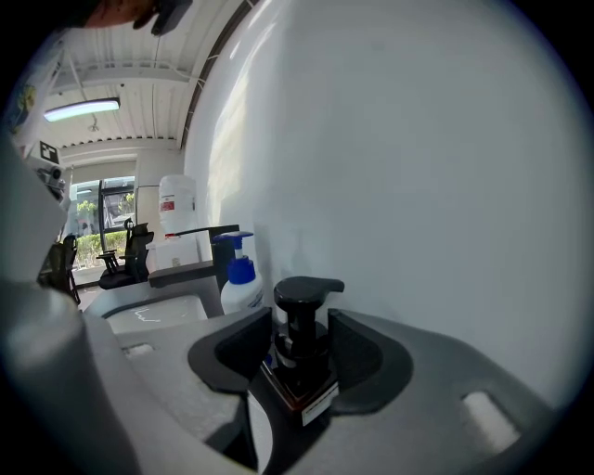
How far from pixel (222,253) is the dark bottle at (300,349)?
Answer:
17.0 centimetres
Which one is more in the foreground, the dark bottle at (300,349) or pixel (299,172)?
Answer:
the dark bottle at (300,349)
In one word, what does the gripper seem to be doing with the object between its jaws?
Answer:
Grasping
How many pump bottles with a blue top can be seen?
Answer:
Just one
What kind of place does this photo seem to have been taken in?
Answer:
An indoor office or workspace
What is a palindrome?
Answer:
A palindrome is a word or phrase that reads the same forwards and backwards.
